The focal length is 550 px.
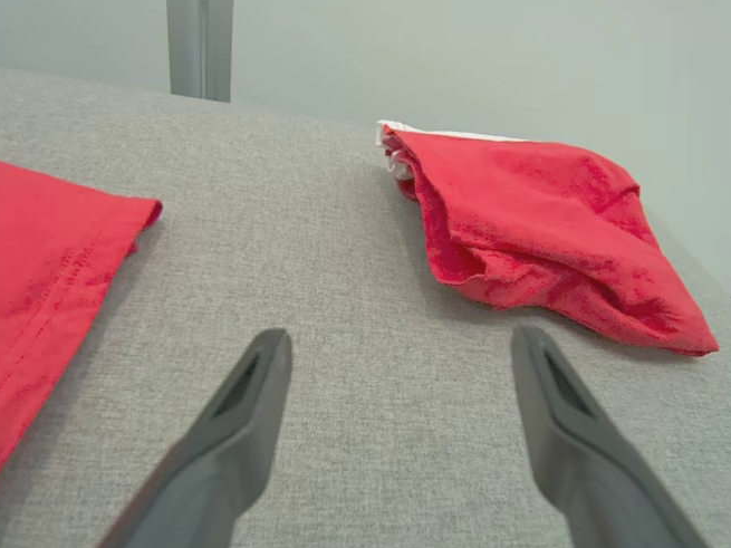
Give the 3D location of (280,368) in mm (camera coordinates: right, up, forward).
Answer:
(-15, -17, 100)

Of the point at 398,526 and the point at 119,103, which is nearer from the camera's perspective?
the point at 398,526

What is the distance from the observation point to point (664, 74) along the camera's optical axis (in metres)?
0.713

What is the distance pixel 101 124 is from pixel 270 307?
0.195 m

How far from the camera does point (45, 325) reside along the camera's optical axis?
19.3 centimetres

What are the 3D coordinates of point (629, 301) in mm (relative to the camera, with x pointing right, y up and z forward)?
(127, -13, 260)

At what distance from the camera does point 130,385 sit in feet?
0.659

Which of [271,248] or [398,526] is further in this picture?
[271,248]

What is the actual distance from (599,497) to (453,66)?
70.5cm

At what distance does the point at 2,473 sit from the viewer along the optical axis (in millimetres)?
169

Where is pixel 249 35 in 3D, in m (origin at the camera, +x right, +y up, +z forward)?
(-0.140, 0.290, 0.686)

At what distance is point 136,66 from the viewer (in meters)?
0.694

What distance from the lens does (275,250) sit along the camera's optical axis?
0.908 ft

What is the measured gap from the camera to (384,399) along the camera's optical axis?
21.9cm

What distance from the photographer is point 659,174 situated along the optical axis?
796mm

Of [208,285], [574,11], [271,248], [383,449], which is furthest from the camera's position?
[574,11]

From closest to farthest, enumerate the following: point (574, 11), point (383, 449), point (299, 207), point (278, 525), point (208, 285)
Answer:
point (278, 525) < point (383, 449) < point (208, 285) < point (299, 207) < point (574, 11)

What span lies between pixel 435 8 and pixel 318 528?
0.642 meters

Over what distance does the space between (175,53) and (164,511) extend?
722 millimetres

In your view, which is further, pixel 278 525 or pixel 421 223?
pixel 421 223

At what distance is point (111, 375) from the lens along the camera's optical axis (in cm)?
20.2

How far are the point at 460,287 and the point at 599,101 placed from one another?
0.607 metres

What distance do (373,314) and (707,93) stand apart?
27.56 inches
